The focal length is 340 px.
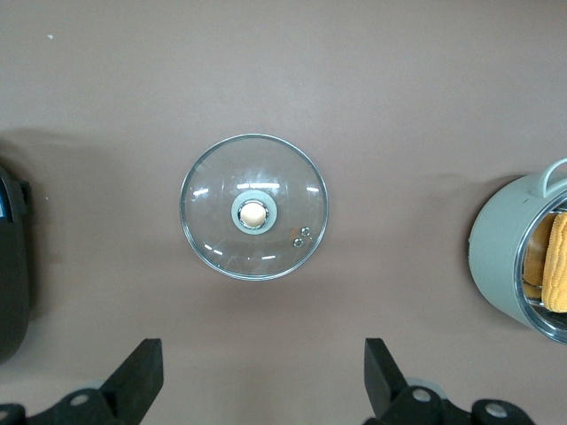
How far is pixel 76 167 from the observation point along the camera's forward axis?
543 millimetres

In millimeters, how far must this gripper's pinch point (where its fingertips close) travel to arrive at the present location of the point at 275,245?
406

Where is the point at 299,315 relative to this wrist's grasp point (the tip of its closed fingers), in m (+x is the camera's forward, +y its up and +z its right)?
(0.428, -0.109, 0.032)

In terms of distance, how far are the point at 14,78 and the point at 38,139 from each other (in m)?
0.094

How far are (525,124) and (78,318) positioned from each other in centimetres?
81.4

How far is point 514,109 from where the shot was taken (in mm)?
552

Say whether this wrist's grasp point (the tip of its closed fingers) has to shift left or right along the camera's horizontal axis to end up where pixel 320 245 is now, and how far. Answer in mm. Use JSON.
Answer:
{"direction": "right", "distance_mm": 67}

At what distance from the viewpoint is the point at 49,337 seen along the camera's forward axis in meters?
0.584

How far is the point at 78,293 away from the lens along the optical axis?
57.4cm

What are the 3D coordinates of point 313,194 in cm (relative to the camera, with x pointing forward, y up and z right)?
(55.8, 3.6, 4.4)

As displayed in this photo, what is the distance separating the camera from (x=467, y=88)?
0.545 m

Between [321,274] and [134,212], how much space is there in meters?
0.325

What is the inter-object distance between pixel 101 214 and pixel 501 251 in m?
0.615

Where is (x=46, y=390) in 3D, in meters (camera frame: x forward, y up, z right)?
(0.597, -0.306, -0.420)

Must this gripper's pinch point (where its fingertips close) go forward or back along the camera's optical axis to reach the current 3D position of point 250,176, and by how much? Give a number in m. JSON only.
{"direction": "forward", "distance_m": 0.387}

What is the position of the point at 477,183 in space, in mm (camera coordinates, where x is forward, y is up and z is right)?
(568, 54, 319)

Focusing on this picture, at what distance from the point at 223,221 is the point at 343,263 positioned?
8.32 inches

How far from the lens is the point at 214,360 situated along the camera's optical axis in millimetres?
599

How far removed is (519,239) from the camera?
1.516 ft

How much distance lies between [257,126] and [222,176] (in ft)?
0.319

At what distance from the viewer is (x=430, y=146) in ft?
1.826

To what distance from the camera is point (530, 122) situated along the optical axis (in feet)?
1.826

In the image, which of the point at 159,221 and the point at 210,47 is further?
the point at 159,221
